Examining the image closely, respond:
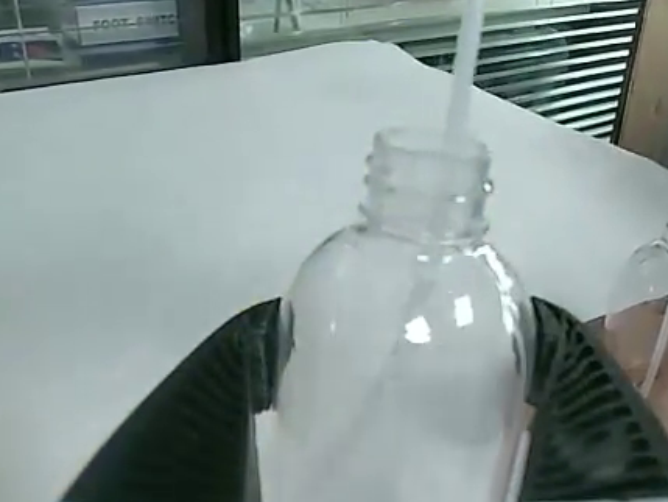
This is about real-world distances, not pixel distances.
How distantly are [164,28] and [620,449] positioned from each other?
2.328ft

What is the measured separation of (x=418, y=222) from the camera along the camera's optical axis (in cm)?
11.5

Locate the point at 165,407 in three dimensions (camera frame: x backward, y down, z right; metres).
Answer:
(-0.102, 0.021, -0.023)

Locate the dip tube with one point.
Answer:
[464, 36]

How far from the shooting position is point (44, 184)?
0.430m

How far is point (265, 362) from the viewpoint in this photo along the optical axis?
0.395 feet

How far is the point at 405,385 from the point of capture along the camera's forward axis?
4.58 inches

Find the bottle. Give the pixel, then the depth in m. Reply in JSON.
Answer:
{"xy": [407, 301], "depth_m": 0.114}

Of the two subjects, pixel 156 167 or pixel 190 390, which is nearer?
pixel 190 390

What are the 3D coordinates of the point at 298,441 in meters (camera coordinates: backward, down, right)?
(-0.124, 0.033, -0.006)

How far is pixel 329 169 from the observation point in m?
0.477

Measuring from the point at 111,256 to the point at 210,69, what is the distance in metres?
0.277

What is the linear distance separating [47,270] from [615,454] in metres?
0.329

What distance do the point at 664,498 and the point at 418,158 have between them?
0.195ft

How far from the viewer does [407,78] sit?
62.8cm

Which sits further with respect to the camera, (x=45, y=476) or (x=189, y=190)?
(x=189, y=190)

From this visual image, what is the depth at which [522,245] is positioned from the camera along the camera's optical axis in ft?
1.361

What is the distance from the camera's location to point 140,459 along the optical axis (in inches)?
3.60

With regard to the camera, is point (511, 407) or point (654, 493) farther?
point (511, 407)
